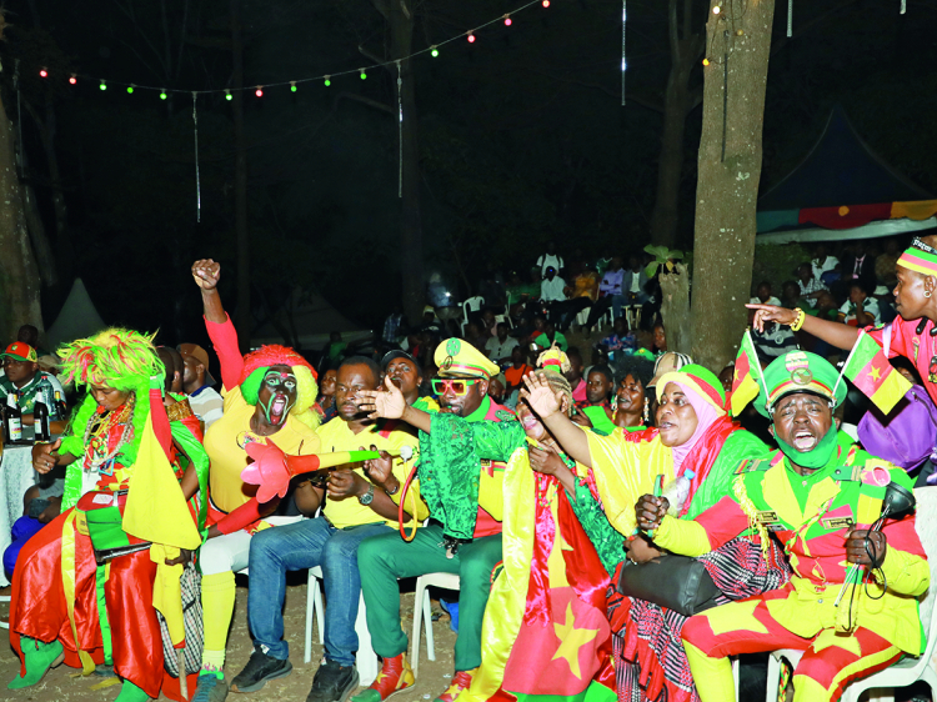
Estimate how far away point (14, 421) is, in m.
6.492
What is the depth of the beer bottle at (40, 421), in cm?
644.5
